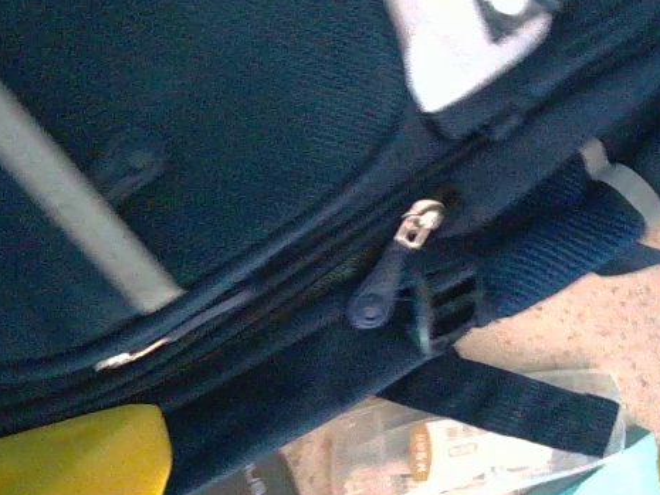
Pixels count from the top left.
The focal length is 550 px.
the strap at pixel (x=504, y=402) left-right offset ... 3.6cm to the right
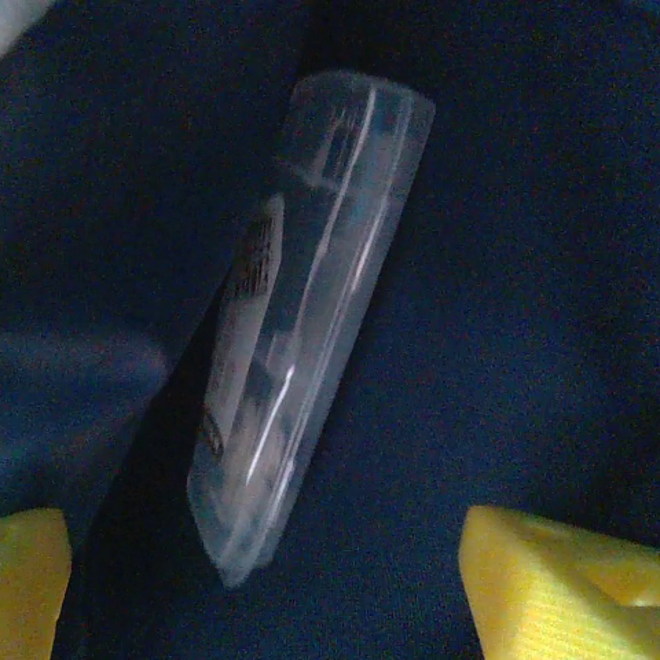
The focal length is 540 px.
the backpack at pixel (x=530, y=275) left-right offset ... 5.7cm to the right
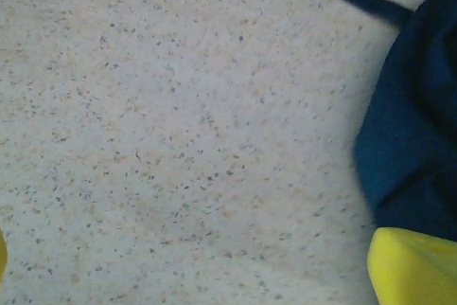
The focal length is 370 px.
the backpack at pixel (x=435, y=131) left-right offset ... 12.3cm to the right
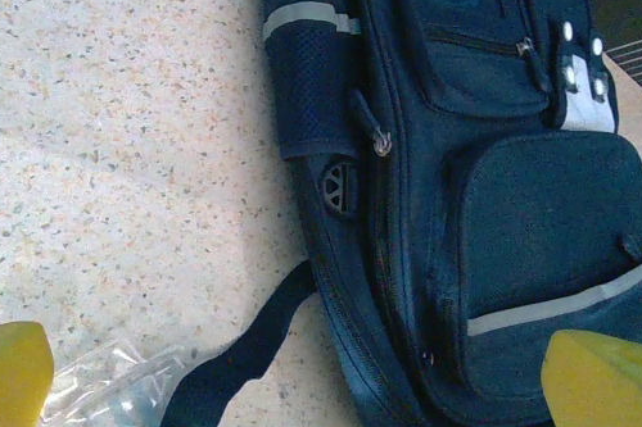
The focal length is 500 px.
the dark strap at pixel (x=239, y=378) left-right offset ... 3.1cm to the left
